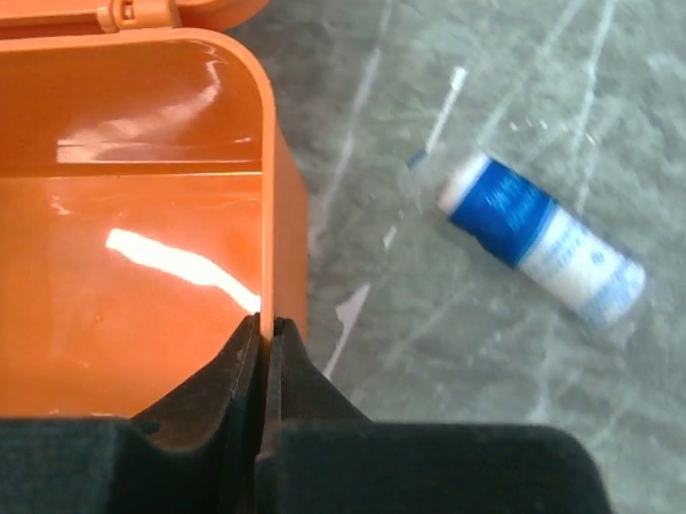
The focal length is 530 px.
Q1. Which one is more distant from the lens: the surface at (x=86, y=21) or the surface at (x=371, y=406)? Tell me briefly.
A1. The surface at (x=371, y=406) is the farther one.

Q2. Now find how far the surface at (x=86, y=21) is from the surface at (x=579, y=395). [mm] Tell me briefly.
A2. Best guess: 238 mm.

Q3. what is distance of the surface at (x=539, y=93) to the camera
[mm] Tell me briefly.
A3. That's 253 mm.

